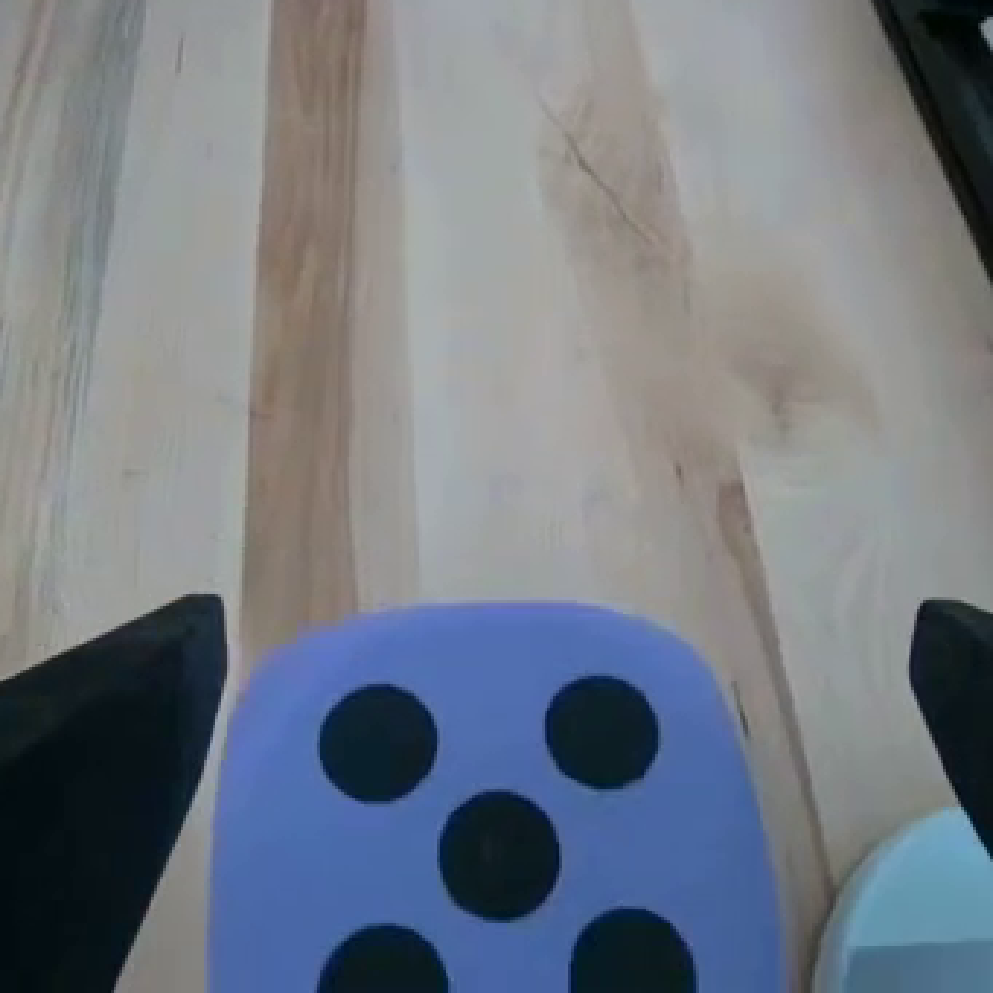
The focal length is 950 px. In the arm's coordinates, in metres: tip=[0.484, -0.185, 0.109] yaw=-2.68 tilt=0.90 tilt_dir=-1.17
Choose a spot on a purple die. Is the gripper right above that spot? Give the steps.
Purple die: pixel (487, 834)
Going straight down, the gripper lands at: (538, 723)
Gap right in the picture ≈ -0.008 m
Gap up in the picture ≈ -0.015 m
Picture right, in the arm's axes = (cos(yaw), sin(yaw)) = (cos(-2.68), sin(-2.68)) = (-0.895, -0.445)
Picture up, in the arm's axes = (-sin(yaw), cos(yaw)) = (0.445, -0.895)
Move = gap right × picture right + gap up × picture up = -0.008 × (-0.895, -0.445) + (-0.015) × (0.445, -0.895) = (0.000, 0.017) m
New position = tip + move = (0.484, -0.185) + (0.000, 0.017) = (0.484, -0.168) m
Distance to move = √(0.000² + 0.017²) = 0.017 m
Lined up (within 0.02 m)? 0.017 < 0.02, so yes
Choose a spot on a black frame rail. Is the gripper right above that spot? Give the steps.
Black frame rail: pixel (933, 42)
Going straight down, the gripper lands at: (538, 723)
Gap right in the picture ≈ 0.152 m
Gap up in the picture ≈ 0.260 m
Picture right, in the arm's axes = (cos(yaw), sin(yaw)) = (cos(-2.68), sin(-2.68)) = (-0.895, -0.445)
Picture up, in the arm's axes = (-sin(yaw), cos(yaw)) = (0.445, -0.895)
Move = gap right × picture right + gap up × picture up = 0.152 × (-0.895, -0.445) + 0.260 × (0.445, -0.895) = (-0.020, -0.300) m
New position = tip + move = (0.484, -0.185) + (-0.020, -0.300) = (0.464, -0.485) m
Distance to move = √((-0.020)² + (-0.300)²) = 0.301 m
Lined up (within 0.02 m)? 0.301 ≥ 0.02, so no
